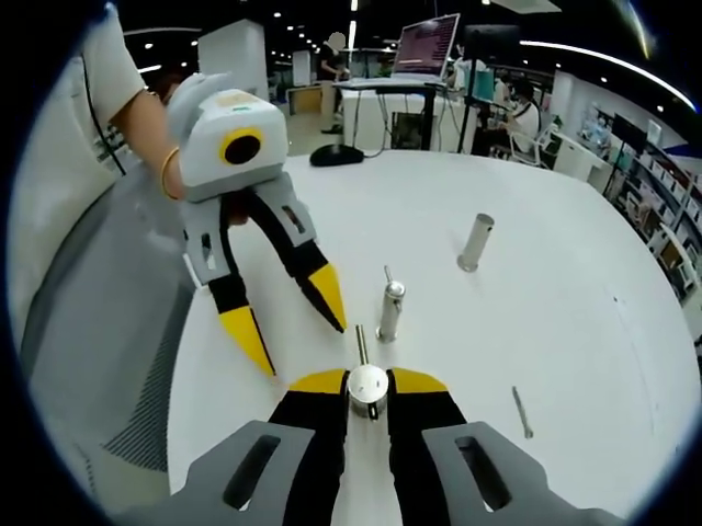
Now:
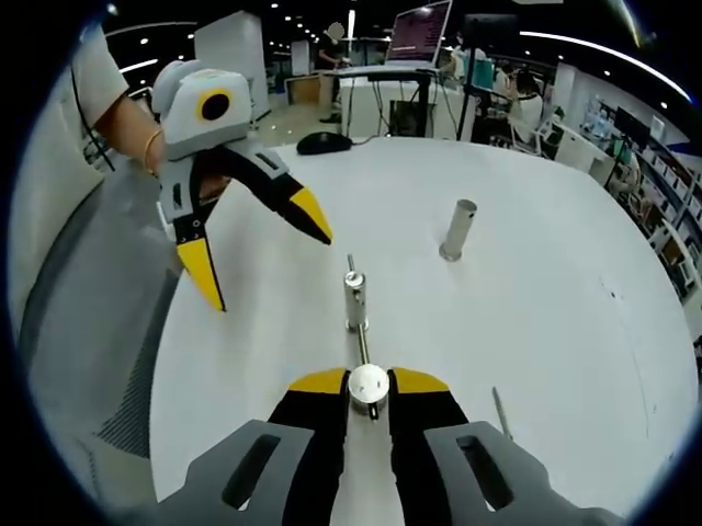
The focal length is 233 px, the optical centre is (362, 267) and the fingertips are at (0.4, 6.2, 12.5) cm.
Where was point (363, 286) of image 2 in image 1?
[402, 296]
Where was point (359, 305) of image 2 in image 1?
[397, 313]
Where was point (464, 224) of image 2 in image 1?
[483, 237]
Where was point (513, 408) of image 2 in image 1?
[531, 406]
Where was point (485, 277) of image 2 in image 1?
[500, 287]
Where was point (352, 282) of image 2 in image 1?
[395, 292]
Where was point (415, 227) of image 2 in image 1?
[433, 239]
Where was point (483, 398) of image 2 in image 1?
[504, 398]
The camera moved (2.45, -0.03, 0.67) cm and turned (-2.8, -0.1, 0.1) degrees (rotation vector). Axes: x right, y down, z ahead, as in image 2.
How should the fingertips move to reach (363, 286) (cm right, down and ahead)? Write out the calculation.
In image 1: (402, 296)
Lens distortion: small
Without the rotation = (402, 296) rotated by (2.8, 0.1, -0.1) degrees = (402, 284)
Shift in x = 402 - 363 = 39 px
Pixels from centre = 402 - 362 = 40 px
Depth = (focal length * move right - pixels from centre * move ahead) / shift = (233 * 2.45 - 40 * 0.67) / 39 = (570.85 - 26.8) / 39 = 544.05 / 39 = 13.9 cm
Right of the camera = (x - centre x) * depth / focal length = (363 - 362) * 13.9 / 233 = 0.1 cm
Down from the camera = (y - centre y) * depth / focal length = (286 - 267) * 13.9 / 233 = 1.1 cm
From the fingertips = (right, down, depth) - fingertips = (0.1, 1.1, 13.9) - (0.4, 6.2, 12.5) = (-0.3, -5.1, 1.4) cm
Between the fingers? no
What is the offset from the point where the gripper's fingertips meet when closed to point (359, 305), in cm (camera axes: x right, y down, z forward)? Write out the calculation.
In image 1: (397, 313)
Lens distortion: small
Without the rotation = (397, 313) rotated by (2.8, 0.1, -0.1) degrees = (397, 301)
Shift in x = 397 - 359 = 38 px
Pixels from centre = 397 - 362 = 35 px
Depth = (focal length * move right - pixels from centre * move ahead) / shift = (233 * 2.45 - 35 * 0.67) / 38 = (570.85 - 23.45) / 38 = 547.4 / 38 = 14.4 cm
Right of the camera = (x - centre x) * depth / focal length = (359 - 362) * 14.4 / 233 = -0.2 cm
Down from the camera = (y - centre y) * depth / focal length = (305 - 267) * 14.4 / 233 = 2.3 cm
From the fingertips = (right, down, depth) - fingertips = (-0.2, 2.3, 14.4) - (0.4, 6.2, 12.5) = (-0.6, -3.9, 1.9) cm
Between the fingers? no
